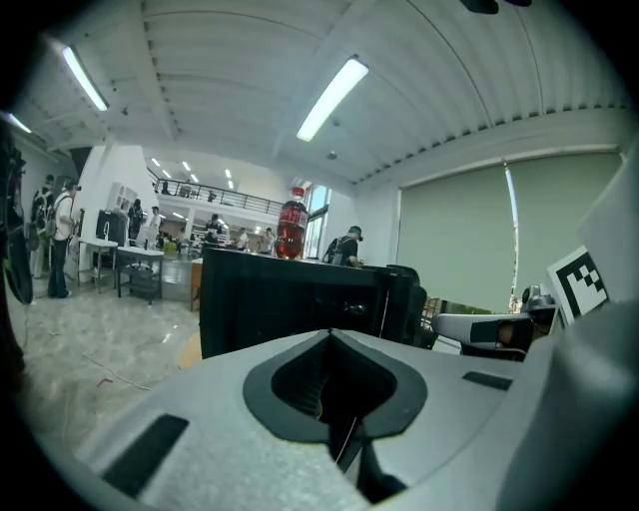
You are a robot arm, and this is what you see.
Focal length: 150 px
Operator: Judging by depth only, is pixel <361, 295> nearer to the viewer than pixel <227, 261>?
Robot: No
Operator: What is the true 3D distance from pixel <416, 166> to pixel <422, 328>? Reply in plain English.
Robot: Estimated: 232.2 cm.
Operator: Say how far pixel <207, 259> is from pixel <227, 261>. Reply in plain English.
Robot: Roughly 2.9 cm.
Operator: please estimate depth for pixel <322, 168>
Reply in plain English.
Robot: Estimated at 285.5 cm.
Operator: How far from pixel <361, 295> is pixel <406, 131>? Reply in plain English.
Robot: Somewhere around 237.3 cm.
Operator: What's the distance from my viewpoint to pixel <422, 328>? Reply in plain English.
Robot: 105.1 cm, roughly.
